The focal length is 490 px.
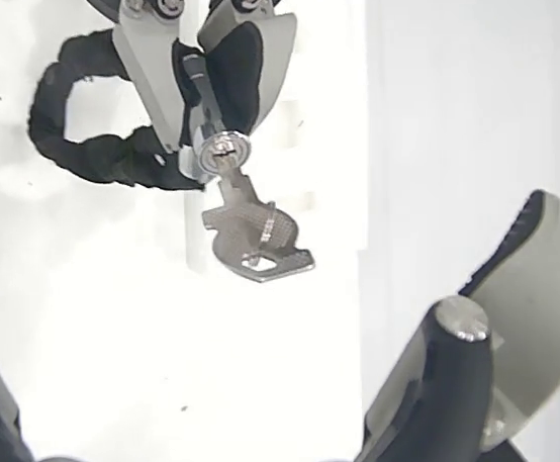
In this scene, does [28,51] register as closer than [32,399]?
Yes

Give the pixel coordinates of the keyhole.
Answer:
(226, 153)

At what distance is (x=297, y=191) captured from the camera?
520mm

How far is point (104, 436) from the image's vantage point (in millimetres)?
474

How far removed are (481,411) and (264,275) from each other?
0.070 metres

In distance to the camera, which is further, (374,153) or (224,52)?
(374,153)

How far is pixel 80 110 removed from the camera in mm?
406

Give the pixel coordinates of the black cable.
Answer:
[81,149]

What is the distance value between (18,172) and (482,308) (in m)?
0.402

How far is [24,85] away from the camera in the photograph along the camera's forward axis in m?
0.376

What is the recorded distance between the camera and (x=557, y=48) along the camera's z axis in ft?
6.177

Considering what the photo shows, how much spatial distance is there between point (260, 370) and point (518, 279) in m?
0.503

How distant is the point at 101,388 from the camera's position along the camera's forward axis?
465 millimetres

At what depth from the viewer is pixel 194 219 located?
0.476 metres

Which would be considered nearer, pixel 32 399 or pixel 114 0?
pixel 114 0

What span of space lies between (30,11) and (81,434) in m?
0.394

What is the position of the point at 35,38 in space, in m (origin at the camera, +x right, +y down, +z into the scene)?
(-0.211, -0.164, 0.373)

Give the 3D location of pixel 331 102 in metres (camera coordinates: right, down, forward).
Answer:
(0.052, -0.141, 0.520)

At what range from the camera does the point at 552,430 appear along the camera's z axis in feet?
7.257
